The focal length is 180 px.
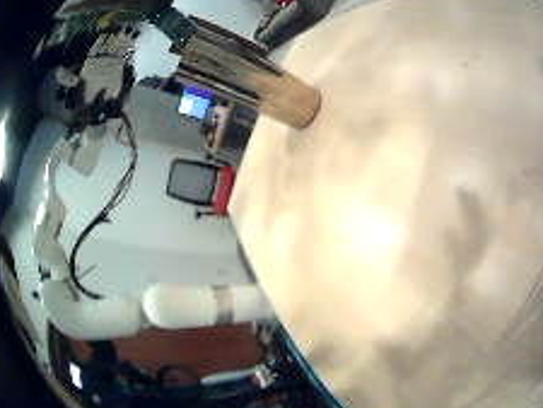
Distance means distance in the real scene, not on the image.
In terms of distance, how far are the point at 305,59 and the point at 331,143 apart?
0.357m

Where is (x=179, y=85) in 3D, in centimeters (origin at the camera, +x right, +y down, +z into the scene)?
(-160.3, -185.6, 251.5)

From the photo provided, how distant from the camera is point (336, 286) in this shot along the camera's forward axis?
0.802 ft

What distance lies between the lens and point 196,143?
2408 mm

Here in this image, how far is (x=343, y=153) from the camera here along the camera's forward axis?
0.876 ft

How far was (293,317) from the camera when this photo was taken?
0.320 metres

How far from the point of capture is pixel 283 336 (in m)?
0.406

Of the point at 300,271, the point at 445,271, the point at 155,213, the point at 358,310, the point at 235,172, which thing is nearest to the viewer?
the point at 445,271

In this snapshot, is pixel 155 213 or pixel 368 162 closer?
pixel 368 162

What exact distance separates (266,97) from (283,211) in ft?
0.764

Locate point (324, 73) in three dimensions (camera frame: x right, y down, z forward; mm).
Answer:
(110, -304, 345)

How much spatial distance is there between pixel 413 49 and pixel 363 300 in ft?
1.256

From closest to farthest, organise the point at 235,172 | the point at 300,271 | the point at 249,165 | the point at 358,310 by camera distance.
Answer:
1. the point at 358,310
2. the point at 300,271
3. the point at 249,165
4. the point at 235,172

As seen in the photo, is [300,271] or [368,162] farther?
[300,271]

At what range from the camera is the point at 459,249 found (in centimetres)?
11.2

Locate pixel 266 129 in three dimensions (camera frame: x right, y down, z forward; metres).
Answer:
(-0.022, -0.241, 0.564)

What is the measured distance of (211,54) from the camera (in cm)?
23.3

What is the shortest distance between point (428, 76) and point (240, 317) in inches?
23.23

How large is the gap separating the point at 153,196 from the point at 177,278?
98.6cm

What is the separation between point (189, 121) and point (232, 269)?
6.418 ft

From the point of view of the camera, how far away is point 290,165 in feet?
1.311

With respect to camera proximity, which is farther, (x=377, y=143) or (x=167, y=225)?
(x=167, y=225)

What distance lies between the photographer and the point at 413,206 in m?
0.162
